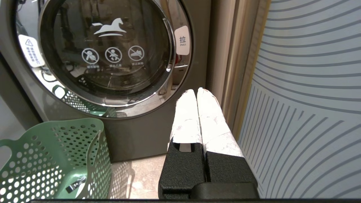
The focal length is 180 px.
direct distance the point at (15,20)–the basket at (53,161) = 22.0 in.
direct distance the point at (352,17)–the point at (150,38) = 20.5 in.
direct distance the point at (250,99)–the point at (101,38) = 18.9 in.
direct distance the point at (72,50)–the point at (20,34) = 5.2 in.
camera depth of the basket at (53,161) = 30.7 in.
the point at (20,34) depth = 20.7 in.
